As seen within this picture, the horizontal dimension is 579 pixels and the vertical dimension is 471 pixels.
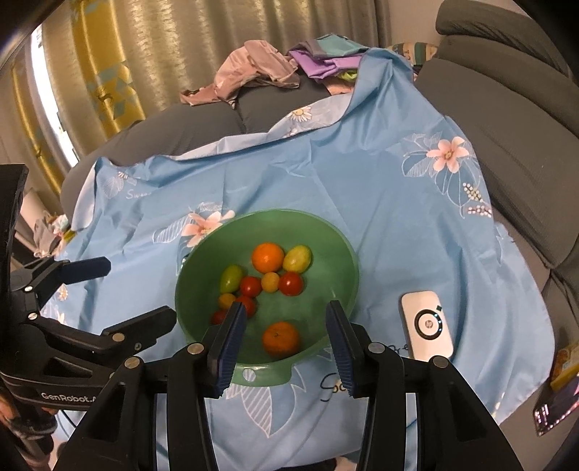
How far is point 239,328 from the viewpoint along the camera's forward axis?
9.6cm

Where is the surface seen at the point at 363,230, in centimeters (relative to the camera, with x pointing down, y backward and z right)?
(-3.0, -35.1, 12.3)

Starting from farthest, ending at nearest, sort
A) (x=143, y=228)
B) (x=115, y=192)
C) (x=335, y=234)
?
(x=115, y=192)
(x=143, y=228)
(x=335, y=234)

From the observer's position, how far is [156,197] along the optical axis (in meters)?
0.54

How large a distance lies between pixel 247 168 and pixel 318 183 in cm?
19.2

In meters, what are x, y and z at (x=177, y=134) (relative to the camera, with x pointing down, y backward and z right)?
(-0.332, -0.532, -0.326)

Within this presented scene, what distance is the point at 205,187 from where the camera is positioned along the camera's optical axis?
505 millimetres

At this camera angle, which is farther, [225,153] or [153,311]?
[225,153]

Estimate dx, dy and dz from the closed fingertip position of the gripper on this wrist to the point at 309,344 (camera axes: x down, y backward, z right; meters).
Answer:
(0.073, -0.109, 0.023)

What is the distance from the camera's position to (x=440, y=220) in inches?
13.17

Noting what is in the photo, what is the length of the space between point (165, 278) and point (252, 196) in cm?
22.0

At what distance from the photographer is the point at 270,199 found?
430mm

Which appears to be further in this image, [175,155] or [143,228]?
[175,155]

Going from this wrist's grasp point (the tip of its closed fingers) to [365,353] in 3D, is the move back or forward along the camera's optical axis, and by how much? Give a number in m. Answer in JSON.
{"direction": "back", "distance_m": 0.055}

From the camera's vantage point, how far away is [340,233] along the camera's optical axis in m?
0.25

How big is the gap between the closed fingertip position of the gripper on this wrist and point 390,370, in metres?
0.07

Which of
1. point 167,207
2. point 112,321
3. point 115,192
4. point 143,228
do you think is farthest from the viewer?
point 115,192

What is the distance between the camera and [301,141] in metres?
0.50

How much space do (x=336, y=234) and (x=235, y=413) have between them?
9.36 inches

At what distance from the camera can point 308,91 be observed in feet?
1.76

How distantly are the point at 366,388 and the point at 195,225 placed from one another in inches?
15.02

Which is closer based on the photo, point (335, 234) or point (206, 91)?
point (335, 234)

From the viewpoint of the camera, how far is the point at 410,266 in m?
0.29

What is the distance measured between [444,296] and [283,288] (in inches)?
9.05

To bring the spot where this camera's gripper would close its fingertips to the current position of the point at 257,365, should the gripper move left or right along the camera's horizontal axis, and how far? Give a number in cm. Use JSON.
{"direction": "left", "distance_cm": 2.6}

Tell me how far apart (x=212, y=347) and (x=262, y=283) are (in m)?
0.22

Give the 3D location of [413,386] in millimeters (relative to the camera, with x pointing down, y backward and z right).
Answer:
(51, -61, 46)
